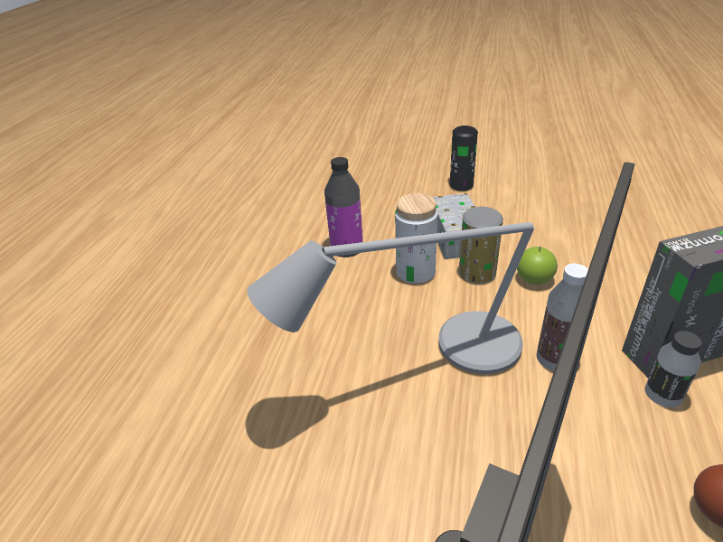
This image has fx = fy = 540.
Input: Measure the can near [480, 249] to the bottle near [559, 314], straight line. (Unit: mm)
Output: 210
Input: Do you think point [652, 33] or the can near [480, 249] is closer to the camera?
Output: can near [480, 249]
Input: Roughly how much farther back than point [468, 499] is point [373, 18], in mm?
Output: 1835
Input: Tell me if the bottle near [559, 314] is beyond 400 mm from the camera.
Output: Yep.
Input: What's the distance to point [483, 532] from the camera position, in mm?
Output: 324
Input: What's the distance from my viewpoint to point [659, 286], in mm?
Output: 696
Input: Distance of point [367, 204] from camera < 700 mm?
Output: Nope.
